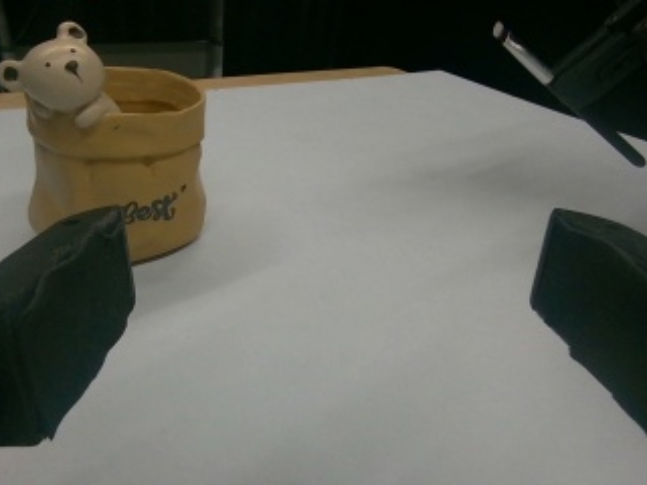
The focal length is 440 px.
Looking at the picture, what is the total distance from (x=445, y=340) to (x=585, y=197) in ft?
0.82

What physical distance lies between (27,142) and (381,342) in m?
0.28

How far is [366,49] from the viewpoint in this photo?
4.843ft

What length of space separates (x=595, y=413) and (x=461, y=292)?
0.260 feet

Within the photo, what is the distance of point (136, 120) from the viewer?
0.17 metres

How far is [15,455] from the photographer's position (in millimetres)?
130

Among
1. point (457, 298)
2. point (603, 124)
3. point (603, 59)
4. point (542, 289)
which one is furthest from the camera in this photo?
point (603, 124)

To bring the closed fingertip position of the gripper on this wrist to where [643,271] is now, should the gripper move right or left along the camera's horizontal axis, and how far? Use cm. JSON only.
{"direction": "right", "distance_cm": 4.5}

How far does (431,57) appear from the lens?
1.28 meters

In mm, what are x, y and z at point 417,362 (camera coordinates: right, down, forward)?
(40, 52, 192)

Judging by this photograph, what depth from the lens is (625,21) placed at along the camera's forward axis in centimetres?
26.8

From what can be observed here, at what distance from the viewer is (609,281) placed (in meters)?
0.07

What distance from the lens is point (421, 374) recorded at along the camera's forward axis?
187 millimetres

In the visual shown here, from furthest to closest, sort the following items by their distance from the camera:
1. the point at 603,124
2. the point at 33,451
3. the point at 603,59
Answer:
the point at 603,124 → the point at 603,59 → the point at 33,451

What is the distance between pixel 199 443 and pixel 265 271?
98 mm

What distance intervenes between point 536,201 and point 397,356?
0.753ft

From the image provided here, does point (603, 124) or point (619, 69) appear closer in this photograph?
point (619, 69)

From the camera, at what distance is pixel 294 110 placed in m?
0.45

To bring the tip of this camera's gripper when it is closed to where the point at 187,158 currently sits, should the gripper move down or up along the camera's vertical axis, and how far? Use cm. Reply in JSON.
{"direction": "up", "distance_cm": 4.1}

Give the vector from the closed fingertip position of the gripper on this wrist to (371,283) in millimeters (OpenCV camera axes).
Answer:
(21, 20, 121)

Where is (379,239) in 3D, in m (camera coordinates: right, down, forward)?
(0.034, -0.002, 0.271)

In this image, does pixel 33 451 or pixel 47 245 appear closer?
pixel 47 245

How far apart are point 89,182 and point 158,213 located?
33 millimetres

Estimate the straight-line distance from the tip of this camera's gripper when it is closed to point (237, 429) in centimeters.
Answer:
8.3

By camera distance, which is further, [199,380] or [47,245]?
[199,380]

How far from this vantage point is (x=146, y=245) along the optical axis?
0.21 metres

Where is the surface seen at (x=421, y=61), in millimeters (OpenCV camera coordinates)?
(289, -537, 1313)
